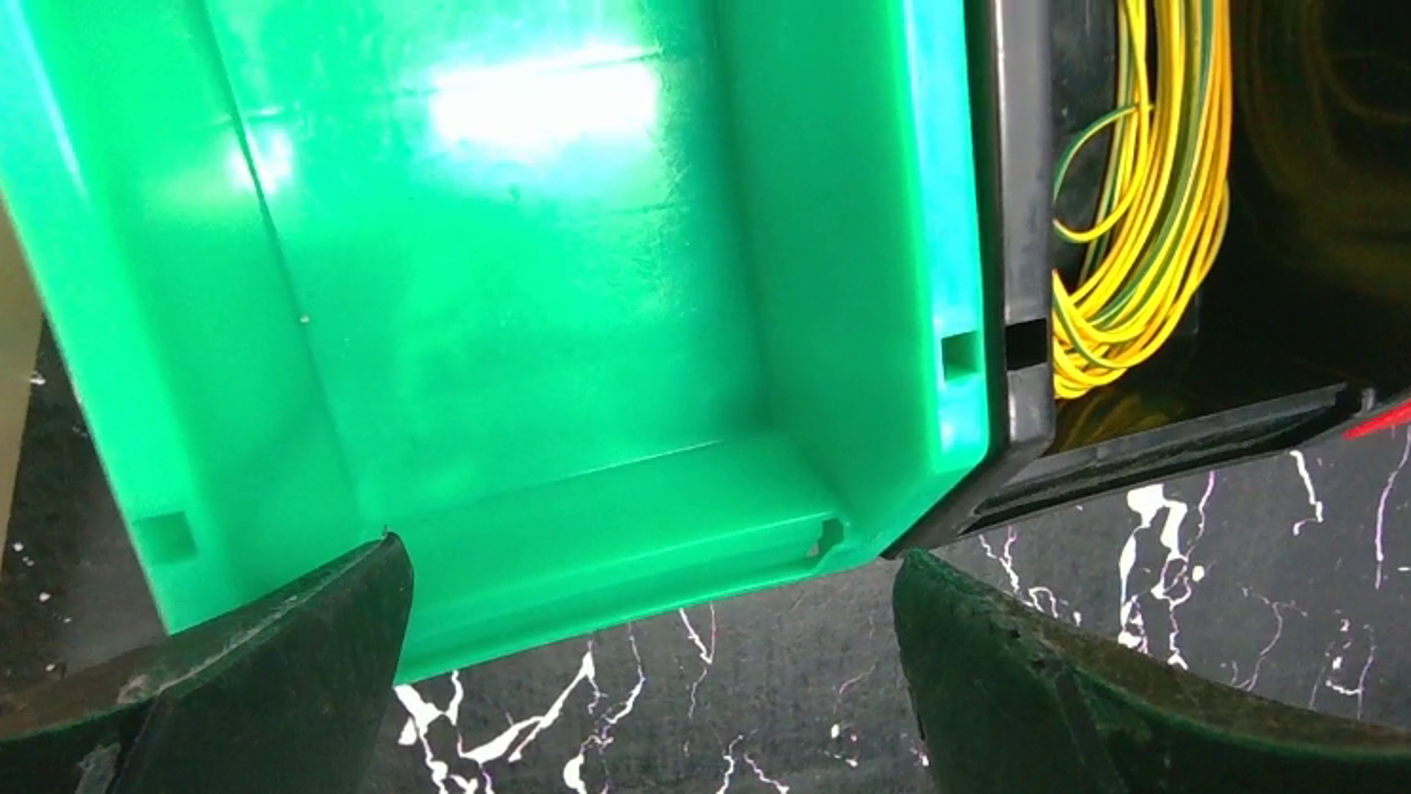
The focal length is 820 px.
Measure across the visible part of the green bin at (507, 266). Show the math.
Physical size ≈ 12.1 cm
Edge pixels: (59, 340), (980, 340)
Size in the image = 980 - 59 = 921 px
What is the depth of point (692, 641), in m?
0.216
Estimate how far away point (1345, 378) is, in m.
0.181
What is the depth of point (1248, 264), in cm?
19.9
